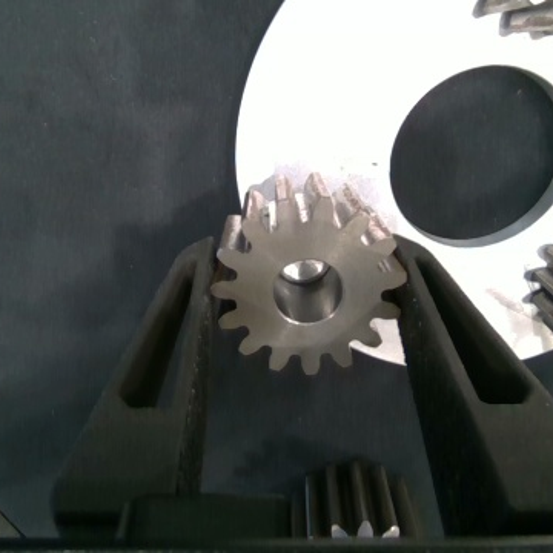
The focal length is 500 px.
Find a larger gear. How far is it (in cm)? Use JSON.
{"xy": [306, 245], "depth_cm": 10.5}
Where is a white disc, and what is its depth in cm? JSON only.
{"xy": [355, 56], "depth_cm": 12.7}
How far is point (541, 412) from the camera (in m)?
0.07
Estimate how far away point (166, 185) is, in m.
0.15
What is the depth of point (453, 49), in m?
0.12
